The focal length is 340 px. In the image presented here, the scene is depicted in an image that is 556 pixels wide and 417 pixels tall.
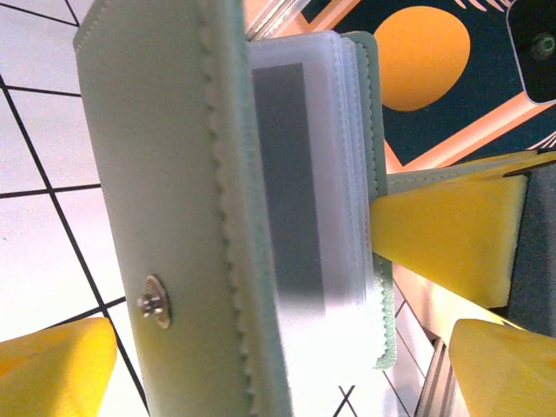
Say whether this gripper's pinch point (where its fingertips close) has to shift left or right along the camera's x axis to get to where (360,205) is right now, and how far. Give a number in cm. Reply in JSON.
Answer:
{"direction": "right", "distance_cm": 2.1}

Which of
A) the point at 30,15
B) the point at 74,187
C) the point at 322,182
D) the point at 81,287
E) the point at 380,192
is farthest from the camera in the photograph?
the point at 30,15

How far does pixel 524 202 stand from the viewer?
0.082 meters

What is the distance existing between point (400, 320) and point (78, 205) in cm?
51.3

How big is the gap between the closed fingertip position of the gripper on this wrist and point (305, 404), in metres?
0.292

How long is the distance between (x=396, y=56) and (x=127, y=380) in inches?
25.63

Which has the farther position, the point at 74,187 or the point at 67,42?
the point at 67,42

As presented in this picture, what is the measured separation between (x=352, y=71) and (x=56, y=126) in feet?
0.989

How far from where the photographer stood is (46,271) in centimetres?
23.5

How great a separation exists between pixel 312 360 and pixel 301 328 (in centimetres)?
1.1

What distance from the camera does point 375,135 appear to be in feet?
0.304

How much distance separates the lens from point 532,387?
0.211ft

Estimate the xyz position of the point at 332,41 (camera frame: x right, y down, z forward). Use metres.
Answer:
(0.012, -0.038, 0.076)

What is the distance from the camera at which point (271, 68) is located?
2.94 inches

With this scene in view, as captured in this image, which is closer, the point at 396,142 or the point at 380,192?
the point at 380,192

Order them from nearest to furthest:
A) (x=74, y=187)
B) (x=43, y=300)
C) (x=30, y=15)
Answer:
(x=43, y=300) < (x=74, y=187) < (x=30, y=15)

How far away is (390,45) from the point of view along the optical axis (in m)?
0.634

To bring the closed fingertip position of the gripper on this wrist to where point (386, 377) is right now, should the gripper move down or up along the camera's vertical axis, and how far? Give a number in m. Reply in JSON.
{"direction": "down", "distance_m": 0.191}

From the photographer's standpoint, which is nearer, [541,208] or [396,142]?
[541,208]

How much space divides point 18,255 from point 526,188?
10.92 inches

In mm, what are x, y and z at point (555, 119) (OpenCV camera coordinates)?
(433, -141, 527)

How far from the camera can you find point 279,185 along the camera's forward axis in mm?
79

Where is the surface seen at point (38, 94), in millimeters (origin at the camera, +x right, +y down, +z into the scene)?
(-209, -102, 299)

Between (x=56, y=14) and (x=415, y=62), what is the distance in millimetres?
552

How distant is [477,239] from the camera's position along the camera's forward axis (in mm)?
86

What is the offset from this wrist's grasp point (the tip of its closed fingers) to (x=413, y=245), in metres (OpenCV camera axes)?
(0.037, -0.025, 0.001)

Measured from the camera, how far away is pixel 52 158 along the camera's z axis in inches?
10.98
